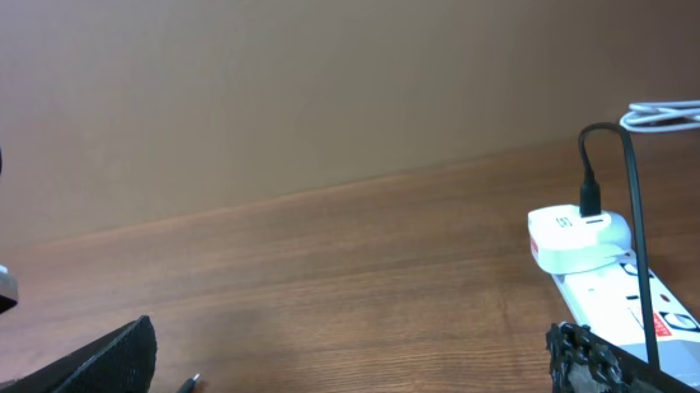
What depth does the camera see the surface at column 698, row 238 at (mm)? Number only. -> 356
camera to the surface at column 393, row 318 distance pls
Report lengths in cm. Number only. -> 36.1
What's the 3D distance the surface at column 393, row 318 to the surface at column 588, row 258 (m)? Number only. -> 0.163
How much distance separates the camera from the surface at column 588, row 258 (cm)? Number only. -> 31.3
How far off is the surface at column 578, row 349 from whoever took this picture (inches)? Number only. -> 3.3
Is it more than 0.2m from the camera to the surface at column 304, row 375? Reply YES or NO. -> YES
